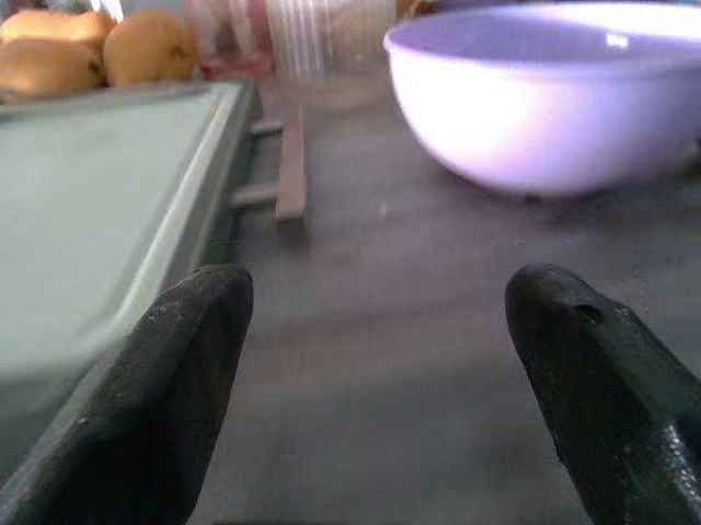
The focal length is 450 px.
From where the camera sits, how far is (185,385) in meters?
0.06

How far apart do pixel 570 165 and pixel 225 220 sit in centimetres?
12.5

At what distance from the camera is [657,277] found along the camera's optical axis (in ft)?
0.47

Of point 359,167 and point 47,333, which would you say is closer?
point 47,333

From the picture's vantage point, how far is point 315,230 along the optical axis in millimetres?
178

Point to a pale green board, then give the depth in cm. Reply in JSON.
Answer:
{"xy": [99, 186], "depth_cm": 17.8}

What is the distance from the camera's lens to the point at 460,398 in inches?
4.36

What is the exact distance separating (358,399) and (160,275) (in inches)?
2.55

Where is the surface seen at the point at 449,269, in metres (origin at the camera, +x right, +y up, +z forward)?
(0.032, -0.002, 0.153)

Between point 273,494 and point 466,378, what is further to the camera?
point 466,378

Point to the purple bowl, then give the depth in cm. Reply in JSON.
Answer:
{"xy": [548, 98], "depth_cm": 13.5}

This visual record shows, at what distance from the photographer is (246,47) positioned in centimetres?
40.6

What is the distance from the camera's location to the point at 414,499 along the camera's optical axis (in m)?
0.09

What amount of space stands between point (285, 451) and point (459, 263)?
86 millimetres

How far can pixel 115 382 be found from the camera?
0.06 meters

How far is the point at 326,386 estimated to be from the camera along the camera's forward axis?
117mm

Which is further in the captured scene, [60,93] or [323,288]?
[60,93]

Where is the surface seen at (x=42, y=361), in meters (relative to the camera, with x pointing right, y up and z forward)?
(-0.070, -0.022, 0.099)

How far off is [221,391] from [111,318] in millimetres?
46
